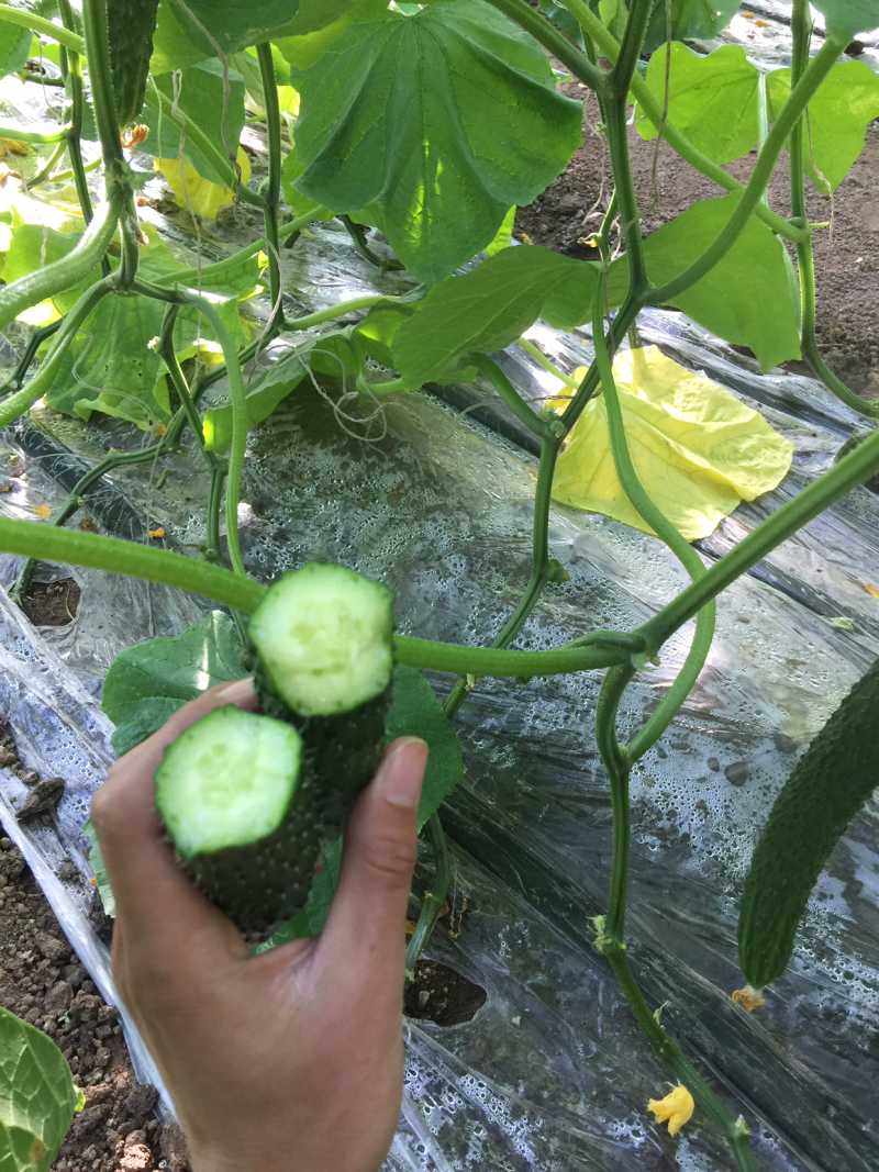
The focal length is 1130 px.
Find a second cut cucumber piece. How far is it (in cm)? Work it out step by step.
Location: (329, 671)
Opposite edges: (314, 561), (340, 826)
Apparent size = √((340 − 314)² + (826 − 561)²) = 266 px
Real size ≈ 6.9 cm
Distance from the camera = focal length × real size / apparent size = 1130 × 6.9 / 266 = 29.3 cm
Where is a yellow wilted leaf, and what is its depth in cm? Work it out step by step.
Location: (671, 449)
Opposite edges: (568, 442), (791, 454)
Apparent size = √((791 − 568)² + (454 − 442)²) = 223 px
Real size ≈ 13.3 cm
Distance from the camera = focal length × real size / apparent size = 1130 × 13.3 / 223 = 67.4 cm
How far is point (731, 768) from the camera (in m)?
0.532
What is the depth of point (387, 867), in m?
0.319
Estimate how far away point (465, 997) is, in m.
0.499
